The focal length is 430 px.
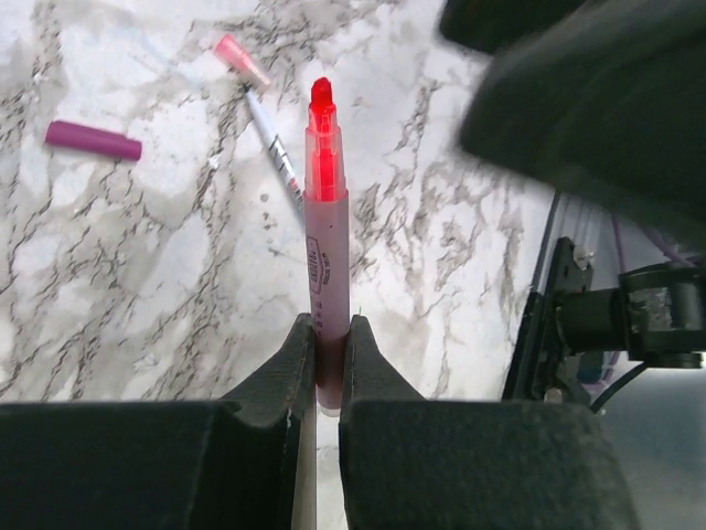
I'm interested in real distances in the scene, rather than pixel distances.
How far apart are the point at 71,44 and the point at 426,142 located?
0.27 metres

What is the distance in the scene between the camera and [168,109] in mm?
251

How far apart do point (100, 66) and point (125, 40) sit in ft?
0.08

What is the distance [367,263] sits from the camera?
323mm

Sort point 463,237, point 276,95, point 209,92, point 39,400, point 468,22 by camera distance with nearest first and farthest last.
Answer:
point 468,22 < point 39,400 < point 209,92 < point 276,95 < point 463,237

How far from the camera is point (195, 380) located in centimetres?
23.6

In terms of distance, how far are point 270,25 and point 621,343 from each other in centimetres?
40.7

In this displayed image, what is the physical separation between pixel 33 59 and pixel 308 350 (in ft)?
0.72

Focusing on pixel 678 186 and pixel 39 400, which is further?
pixel 39 400

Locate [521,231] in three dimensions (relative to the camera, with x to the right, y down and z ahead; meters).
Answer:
(0.175, -0.041, 0.458)

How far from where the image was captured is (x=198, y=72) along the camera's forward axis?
0.27 meters

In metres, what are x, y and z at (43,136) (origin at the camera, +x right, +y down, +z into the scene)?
(-0.155, -0.066, 0.212)

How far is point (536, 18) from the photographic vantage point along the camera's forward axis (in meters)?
0.11

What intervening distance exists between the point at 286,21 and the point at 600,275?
47.2 cm

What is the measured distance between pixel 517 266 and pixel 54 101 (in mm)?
399

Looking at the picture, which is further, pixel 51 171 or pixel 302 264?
pixel 302 264

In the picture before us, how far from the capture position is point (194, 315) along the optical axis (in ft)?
0.79

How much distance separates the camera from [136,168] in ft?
0.77

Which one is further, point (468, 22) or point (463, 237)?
point (463, 237)

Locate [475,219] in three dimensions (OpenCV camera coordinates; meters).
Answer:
(0.114, -0.049, 0.412)

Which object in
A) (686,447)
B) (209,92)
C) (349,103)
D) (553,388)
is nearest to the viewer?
(209,92)

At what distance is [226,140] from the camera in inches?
10.64

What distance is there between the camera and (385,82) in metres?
0.37
